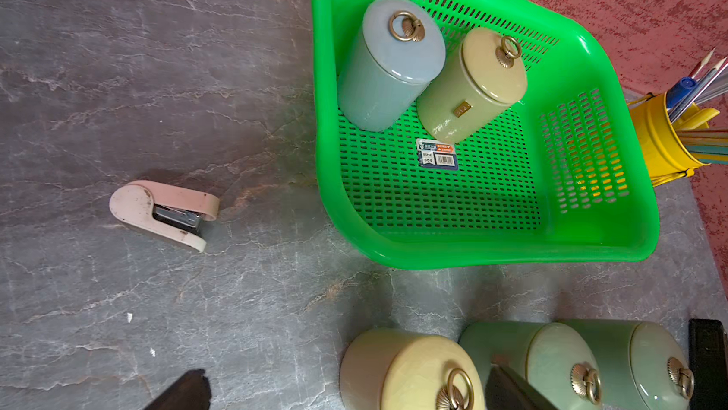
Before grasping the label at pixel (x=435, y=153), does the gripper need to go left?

no

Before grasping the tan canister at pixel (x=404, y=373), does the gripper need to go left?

no

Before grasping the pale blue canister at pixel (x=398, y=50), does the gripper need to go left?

no

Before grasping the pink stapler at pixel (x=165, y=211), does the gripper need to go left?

yes

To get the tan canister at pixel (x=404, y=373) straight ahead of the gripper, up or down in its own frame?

down

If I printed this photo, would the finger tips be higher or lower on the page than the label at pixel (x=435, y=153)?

lower

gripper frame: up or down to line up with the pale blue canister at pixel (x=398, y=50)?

up

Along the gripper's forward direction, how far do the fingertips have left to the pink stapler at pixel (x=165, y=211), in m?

0.133

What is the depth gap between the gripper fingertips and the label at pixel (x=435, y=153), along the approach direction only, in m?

0.279

